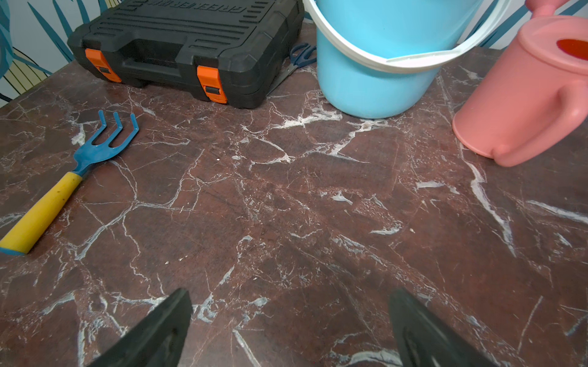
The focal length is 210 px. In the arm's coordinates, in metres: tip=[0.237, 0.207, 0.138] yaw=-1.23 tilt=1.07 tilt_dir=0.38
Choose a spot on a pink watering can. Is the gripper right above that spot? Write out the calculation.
Pink watering can: at (525, 106)
Going straight down, the gripper lands at: (297, 316)
Gap right in the picture ≈ 0.246 m
Gap up in the picture ≈ 0.176 m
Picture right, in the arm's axes = (cos(yaw), sin(yaw)) = (cos(-1.23), sin(-1.23)) = (0.334, -0.942)
Picture up, in the arm's axes = (-sin(yaw), cos(yaw)) = (0.942, 0.334)
Move = gap right · picture right + gap up · picture up = 0.246 · (0.334, -0.942) + 0.176 · (0.942, 0.334) = (0.248, -0.173) m
New position = tip + move = (0.237, 0.207) + (0.248, -0.173) = (0.485, 0.034) m
Length of the move = √(0.248² + (-0.173)²) = 0.302 m
Lined up (within 0.02 m)? 0.302 ≥ 0.02, so no
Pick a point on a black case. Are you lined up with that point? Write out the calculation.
Black case: at (156, 38)
Going straight down, the gripper lands at: (297, 316)
Gap right in the picture ≈ -0.232 m
Gap up in the picture ≈ 0.364 m
Picture right, in the arm's axes = (cos(yaw), sin(yaw)) = (cos(-1.23), sin(-1.23)) = (0.334, -0.942)
Picture up, in the arm's axes = (-sin(yaw), cos(yaw)) = (0.942, 0.334)
Move = gap right · picture right + gap up · picture up = -0.232 · (0.334, -0.942) + 0.364 · (0.942, 0.334) = (0.265, 0.340) m
New position = tip + move = (0.237, 0.207) + (0.265, 0.340) = (0.502, 0.547) m
Length of the move = √(0.265² + 0.340²) = 0.431 m
Lined up (within 0.02 m)? 0.431 ≥ 0.02, so no
